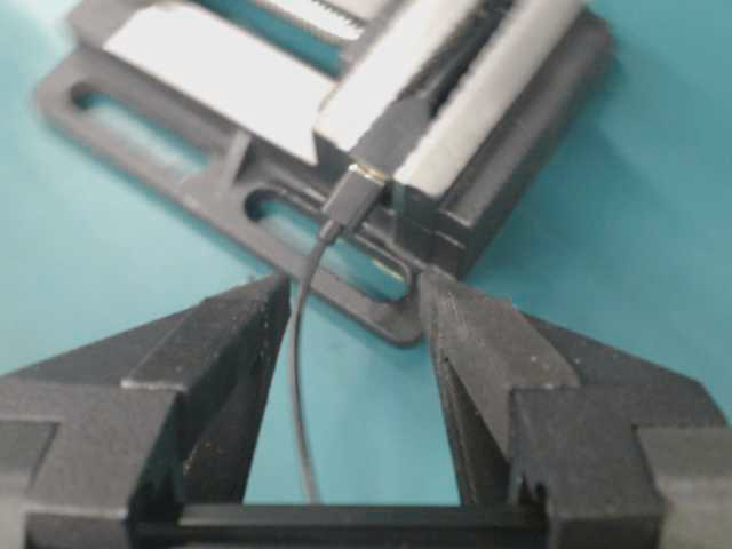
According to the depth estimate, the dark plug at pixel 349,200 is 25.4 cm from the camera.
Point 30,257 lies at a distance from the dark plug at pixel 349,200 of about 14.4 cm.
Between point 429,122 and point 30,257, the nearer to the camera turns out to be point 429,122.
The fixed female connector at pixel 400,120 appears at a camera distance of 26.0 cm.
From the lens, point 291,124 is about 30.2 cm away.
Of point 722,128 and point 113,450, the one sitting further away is point 722,128.
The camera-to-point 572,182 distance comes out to 31.5 cm.
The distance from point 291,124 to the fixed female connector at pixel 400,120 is 6.1 cm.
